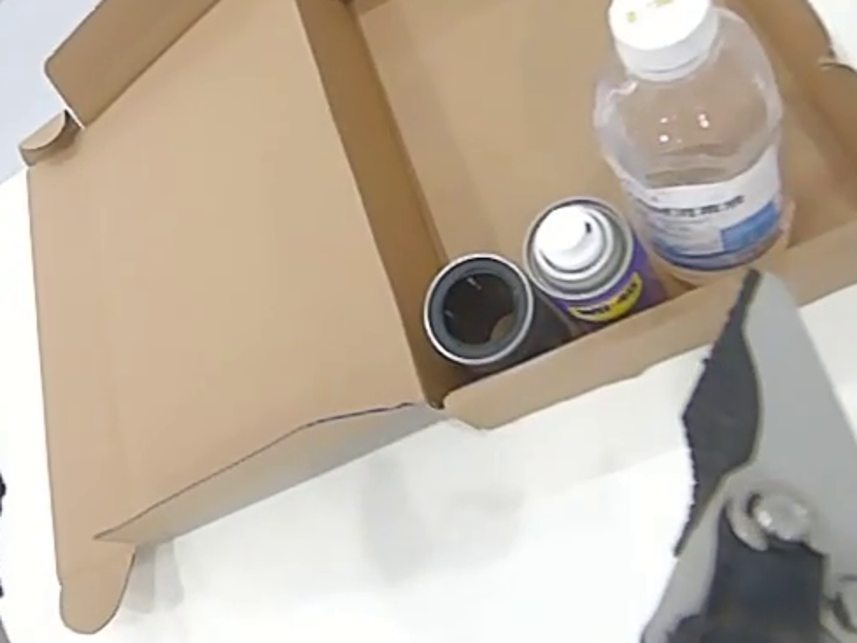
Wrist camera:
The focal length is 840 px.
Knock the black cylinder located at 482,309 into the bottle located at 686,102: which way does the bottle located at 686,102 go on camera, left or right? right
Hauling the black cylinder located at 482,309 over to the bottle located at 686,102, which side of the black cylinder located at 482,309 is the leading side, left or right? right
